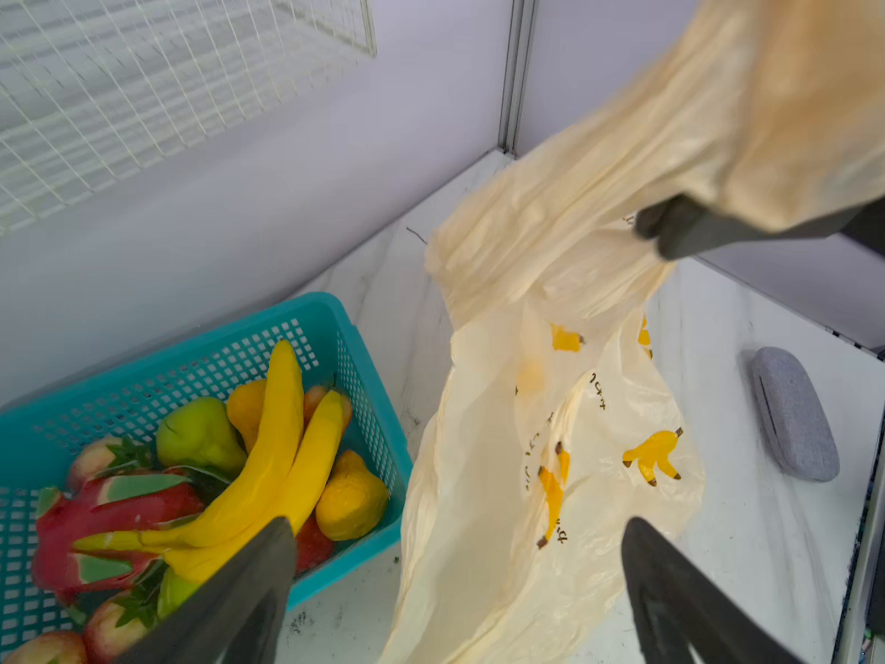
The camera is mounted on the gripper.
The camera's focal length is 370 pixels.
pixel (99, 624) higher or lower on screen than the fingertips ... lower
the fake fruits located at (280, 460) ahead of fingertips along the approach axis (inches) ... 7.5
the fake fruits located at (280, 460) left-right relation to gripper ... left
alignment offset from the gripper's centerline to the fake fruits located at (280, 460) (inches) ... 6.2 to the left / 6.4 down
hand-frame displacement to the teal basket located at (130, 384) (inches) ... 12.9 to the left / 5.1 down / 10.0 forward
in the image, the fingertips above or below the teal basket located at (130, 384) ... below
